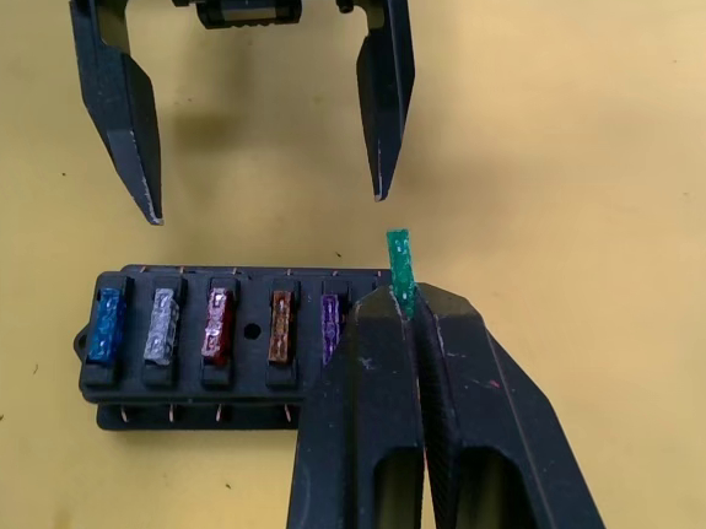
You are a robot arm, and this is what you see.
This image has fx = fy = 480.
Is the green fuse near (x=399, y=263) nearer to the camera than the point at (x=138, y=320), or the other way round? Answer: The green fuse near (x=399, y=263).
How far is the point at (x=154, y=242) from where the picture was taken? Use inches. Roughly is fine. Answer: Approximately 7 in.
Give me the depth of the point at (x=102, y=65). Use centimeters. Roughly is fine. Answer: Approximately 14 cm.
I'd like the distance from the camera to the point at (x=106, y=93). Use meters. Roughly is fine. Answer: Approximately 0.14 m.
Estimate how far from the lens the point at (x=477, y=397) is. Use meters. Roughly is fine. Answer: Approximately 0.06 m.
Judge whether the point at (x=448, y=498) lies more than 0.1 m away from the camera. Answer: Nope.
